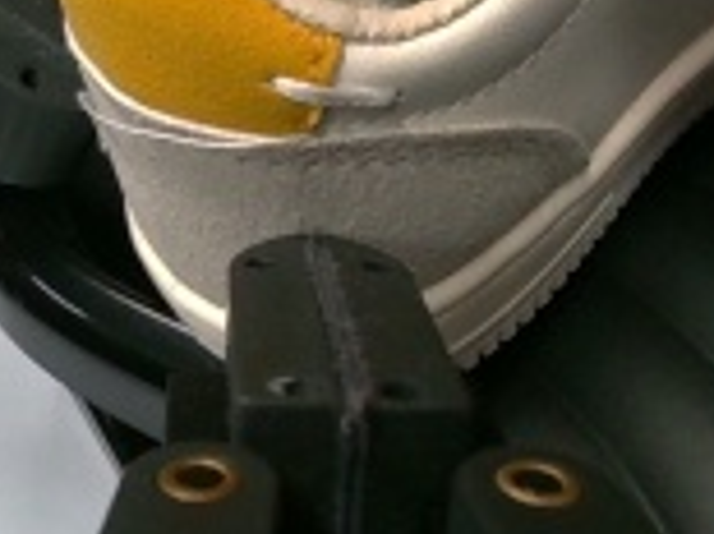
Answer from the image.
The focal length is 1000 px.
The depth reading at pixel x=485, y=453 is 0.077 meters.
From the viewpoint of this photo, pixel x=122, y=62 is 0.115 meters away.
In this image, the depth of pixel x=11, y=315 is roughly 0.165 meters.
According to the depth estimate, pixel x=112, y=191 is 0.179 meters from the camera.
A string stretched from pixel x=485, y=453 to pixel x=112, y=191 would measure 0.119 meters.
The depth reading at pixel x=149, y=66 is 0.114 meters.
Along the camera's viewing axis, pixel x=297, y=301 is 0.092 meters out.
